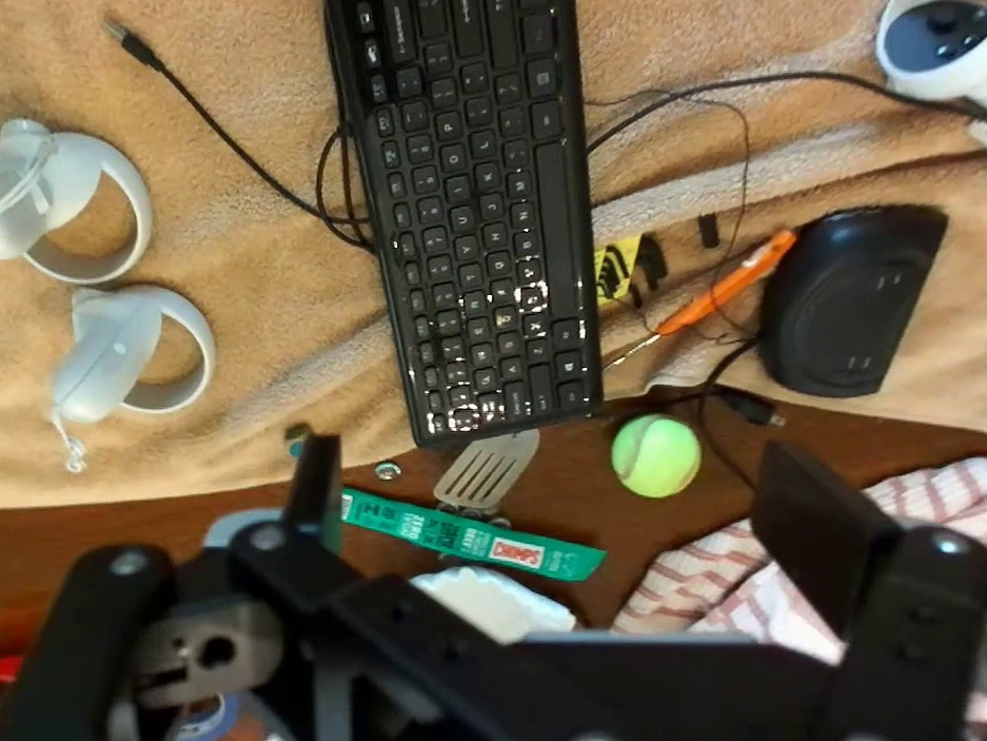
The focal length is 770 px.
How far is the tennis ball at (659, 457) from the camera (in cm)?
55.8
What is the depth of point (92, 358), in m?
0.460
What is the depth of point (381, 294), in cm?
54.4
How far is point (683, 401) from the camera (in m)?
0.596
